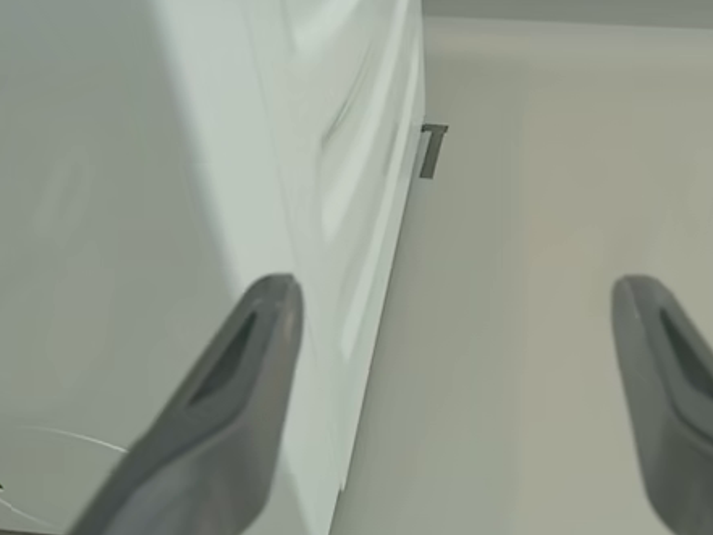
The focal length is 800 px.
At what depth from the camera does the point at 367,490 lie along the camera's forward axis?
395mm

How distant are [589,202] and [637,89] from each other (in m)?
0.170

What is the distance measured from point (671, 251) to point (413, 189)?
0.187 m

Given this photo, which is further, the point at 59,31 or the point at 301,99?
the point at 301,99

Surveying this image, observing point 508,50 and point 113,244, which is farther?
point 508,50

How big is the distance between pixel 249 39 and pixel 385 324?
274 mm

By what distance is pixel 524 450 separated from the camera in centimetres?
40.3

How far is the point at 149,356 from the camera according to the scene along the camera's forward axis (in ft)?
0.848

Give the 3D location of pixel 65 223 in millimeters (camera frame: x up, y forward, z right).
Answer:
(12, 225, -79)

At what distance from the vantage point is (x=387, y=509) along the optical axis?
0.385 m

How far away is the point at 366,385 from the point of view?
448 millimetres

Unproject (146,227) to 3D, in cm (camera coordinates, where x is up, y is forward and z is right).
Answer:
(1.1, 22.1, -5.6)

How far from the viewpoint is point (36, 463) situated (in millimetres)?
315

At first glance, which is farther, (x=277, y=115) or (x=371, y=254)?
(x=371, y=254)

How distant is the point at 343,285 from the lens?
1.208 ft

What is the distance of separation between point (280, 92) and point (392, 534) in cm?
21.9

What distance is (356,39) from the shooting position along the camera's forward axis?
0.371 metres

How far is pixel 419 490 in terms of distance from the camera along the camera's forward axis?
0.392 meters

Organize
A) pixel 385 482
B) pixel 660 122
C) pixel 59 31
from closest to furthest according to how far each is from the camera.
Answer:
pixel 59 31
pixel 385 482
pixel 660 122

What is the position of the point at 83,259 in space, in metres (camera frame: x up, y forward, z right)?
(0.002, 0.234, -0.077)

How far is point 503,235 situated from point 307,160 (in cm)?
26.7

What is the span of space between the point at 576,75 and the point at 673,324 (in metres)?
0.650

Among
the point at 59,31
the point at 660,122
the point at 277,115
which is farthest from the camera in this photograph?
the point at 660,122
